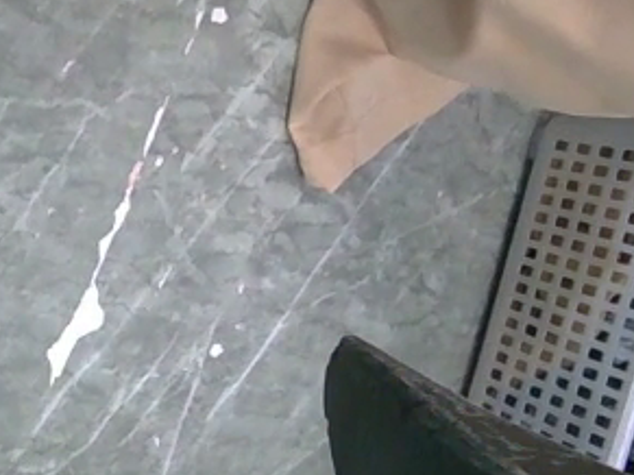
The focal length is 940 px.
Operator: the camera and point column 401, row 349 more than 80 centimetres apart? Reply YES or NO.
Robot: NO
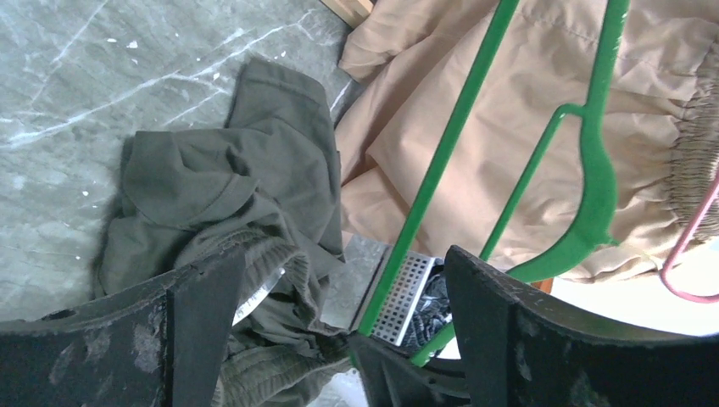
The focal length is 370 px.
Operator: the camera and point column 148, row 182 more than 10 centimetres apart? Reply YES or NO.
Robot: YES
